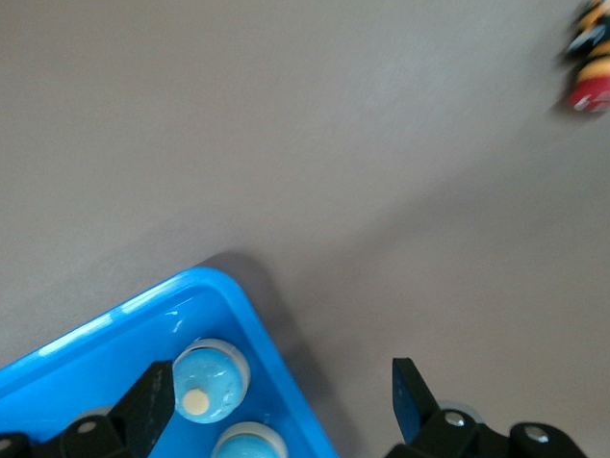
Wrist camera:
How far is the surface at (84, 343) from where the picture was taken in cm? Format: JSON
Answer: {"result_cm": 29.0}
I want to know how far the surface at (84, 343) is from the bells at (210, 381). Measure in cm. Format: JSON
Answer: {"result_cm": 10.6}
Roughly how far is the surface at (320, 233) from the surface at (389, 288) in the actual scene in cm? Format: JSON
Answer: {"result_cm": 7.1}
Is distance camera to the bells at (210, 381) smaller than 20 centimeters? Format: JSON
Answer: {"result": false}
